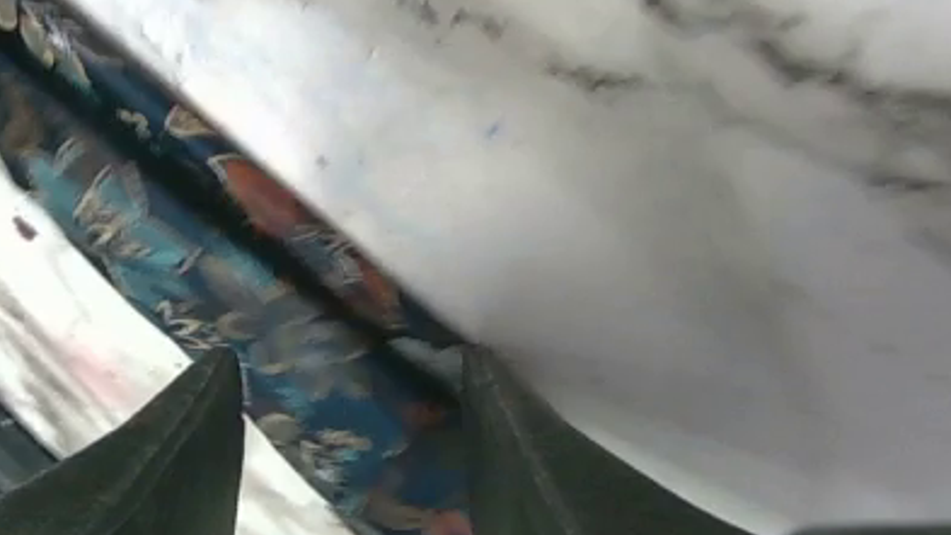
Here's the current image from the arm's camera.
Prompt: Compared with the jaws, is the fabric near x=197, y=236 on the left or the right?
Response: Should be left.

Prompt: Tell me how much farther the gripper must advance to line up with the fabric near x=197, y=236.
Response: The fabric near x=197, y=236: 2.5cm.

